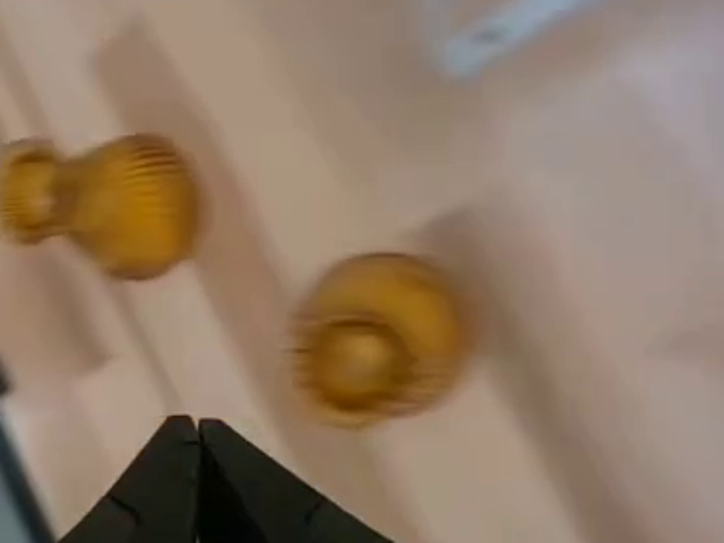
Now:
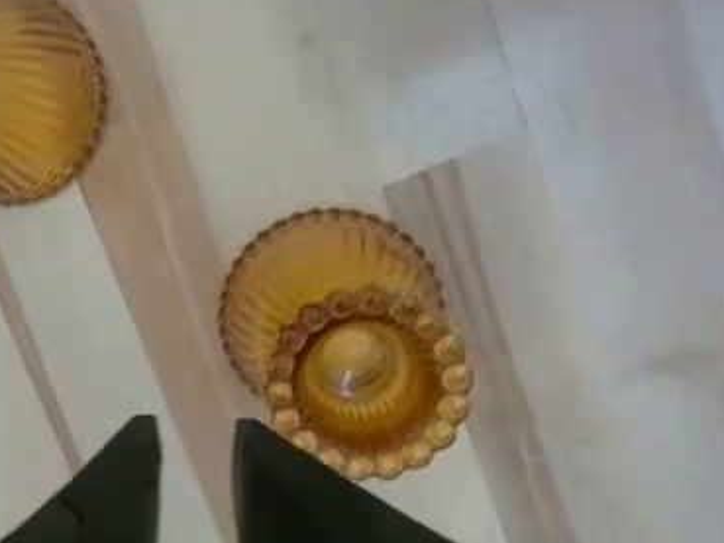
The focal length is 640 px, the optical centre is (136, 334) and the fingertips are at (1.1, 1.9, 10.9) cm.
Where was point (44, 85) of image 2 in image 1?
[156, 198]
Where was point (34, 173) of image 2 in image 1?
[156, 257]
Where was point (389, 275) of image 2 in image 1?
[412, 291]
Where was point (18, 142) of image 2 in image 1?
[143, 238]
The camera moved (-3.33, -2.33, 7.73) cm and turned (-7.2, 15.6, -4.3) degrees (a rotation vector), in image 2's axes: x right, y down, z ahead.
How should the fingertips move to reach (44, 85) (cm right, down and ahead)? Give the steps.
Match in image 1: (156, 198)
Lens distortion: small
Corrected for the turn = (156, 198) rotated by (7.2, -15.6, 4.3) degrees = (-10, 101)
Parallax in x = -10 - 44 = -54 px
Pixels from centre = -10 - 136 = -146 px
Depth = (focal length * move right - pixels from centre * move ahead) / parallax = (640 * (-3.33) - (-146) * 7.73) / (-54) = (-2131.2 - (-1128.58)) / (-54) = -1002.62 / (-54) = 18.6 cm
Right of the camera = (x - centre x) * depth / focal length = (44 - 136) * 18.6 / 640 = -2.7 cm
Down from the camera = (y - centre y) * depth / focal length = (85 - 334) * 18.6 / 640 = -7.2 cm
Offset = (right, down, depth) - fingertips = (-2.7, -7.2, 18.6) - (1.1, 1.9, 10.9) = (-3.8, -9.1, 7.7) cm
Would the fingertips close on that exact spot? no
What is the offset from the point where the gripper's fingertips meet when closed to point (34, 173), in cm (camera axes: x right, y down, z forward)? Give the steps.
Match in image 1: (156, 257)
Lens distortion: small
Corrected for the turn = (156, 257) rotated by (7.2, -15.6, 4.3) degrees = (-14, 165)
Parallax in x = -14 - 34 = -48 px
Pixels from centre = -14 - 136 = -150 px
Depth = (focal length * move right - pixels from centre * move ahead) / parallax = (640 * (-3.33) - (-150) * 7.73) / (-48) = (-2131.2 - (-1159.5)) / (-48) = -971.7 / (-48) = 20.2 cm
Right of the camera = (x - centre x) * depth / focal length = (34 - 136) * 20.2 / 640 = -3.2 cm
Down from the camera = (y - centre y) * depth / focal length = (173 - 334) * 20.2 / 640 = -5.1 cm
Offset = (right, down, depth) - fingertips = (-3.2, -5.1, 20.2) - (1.1, 1.9, 10.9) = (-4.3, -7.0, 9.3) cm
Would the fingertips close on that exact spot? no
